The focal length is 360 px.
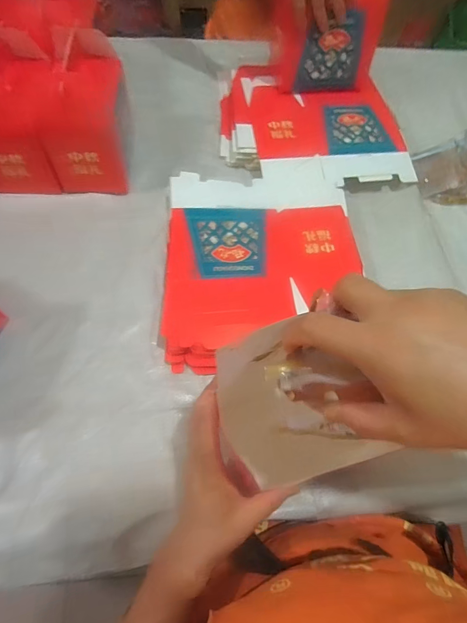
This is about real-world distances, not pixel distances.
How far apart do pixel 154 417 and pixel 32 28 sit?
599 millimetres

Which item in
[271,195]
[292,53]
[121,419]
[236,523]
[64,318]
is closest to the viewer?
[236,523]

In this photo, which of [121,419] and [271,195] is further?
[271,195]

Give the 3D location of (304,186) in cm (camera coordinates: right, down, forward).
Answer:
(11.5, -20.0, 58.7)

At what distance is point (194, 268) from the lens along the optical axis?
1.612 ft

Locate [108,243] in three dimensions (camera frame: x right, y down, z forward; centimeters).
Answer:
(-19.9, -10.7, 56.7)

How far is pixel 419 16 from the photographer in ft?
5.124

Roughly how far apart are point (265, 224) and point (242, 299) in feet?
0.439

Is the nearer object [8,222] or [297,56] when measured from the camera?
[8,222]

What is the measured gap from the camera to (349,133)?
0.644m

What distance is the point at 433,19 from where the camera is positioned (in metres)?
1.589

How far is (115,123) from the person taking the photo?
55.1 cm

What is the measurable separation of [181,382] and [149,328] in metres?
0.090

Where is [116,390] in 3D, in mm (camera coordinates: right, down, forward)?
(-153, 104, 459)

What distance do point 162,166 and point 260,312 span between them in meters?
0.347

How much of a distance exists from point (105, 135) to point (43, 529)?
52.7 centimetres

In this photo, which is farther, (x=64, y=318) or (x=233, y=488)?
(x=64, y=318)

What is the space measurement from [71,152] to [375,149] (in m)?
0.501

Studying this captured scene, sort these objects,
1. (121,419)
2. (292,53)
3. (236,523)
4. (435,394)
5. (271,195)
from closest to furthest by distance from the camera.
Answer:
(435,394) → (236,523) → (121,419) → (271,195) → (292,53)

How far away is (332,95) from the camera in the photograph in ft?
2.231

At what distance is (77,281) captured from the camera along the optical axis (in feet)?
1.737

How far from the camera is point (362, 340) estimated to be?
19.9 centimetres

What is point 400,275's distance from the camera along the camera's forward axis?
1.835 feet
